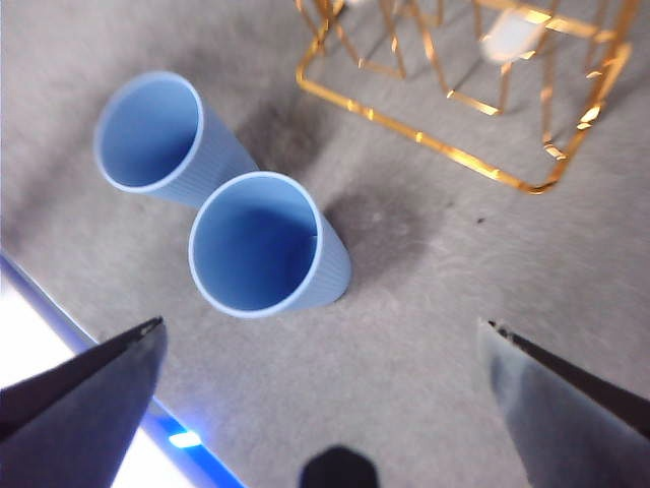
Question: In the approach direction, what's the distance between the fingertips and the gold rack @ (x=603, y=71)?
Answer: 191 millimeters.

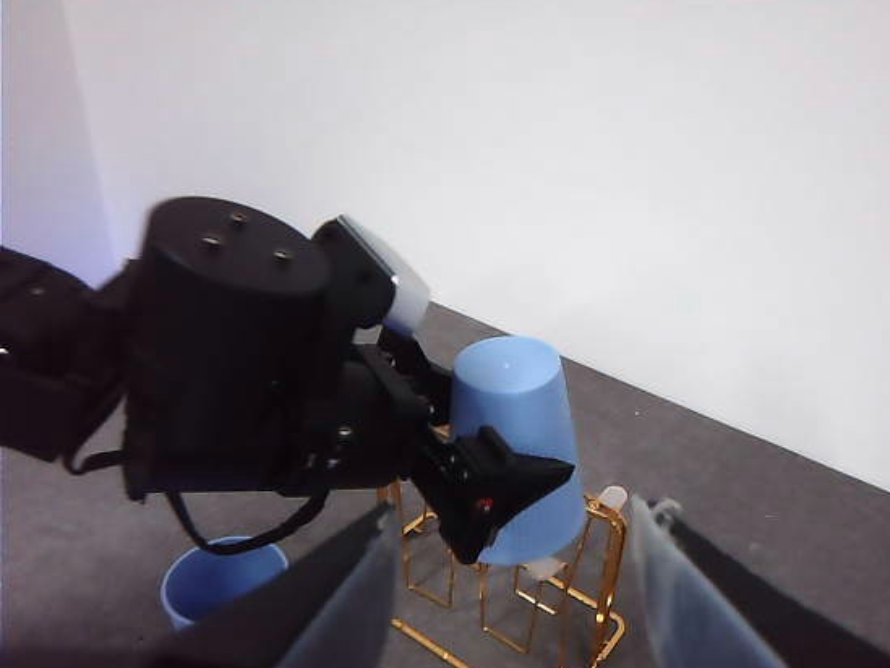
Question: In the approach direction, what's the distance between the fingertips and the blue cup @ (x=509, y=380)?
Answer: 220 millimeters.

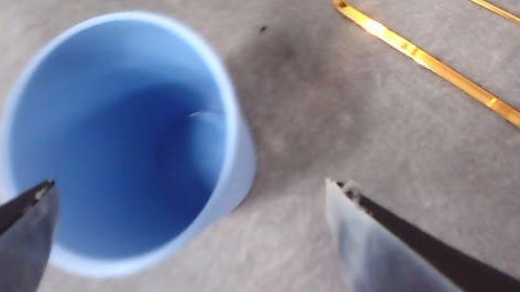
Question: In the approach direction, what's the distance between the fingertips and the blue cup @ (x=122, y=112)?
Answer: 105 millimeters.

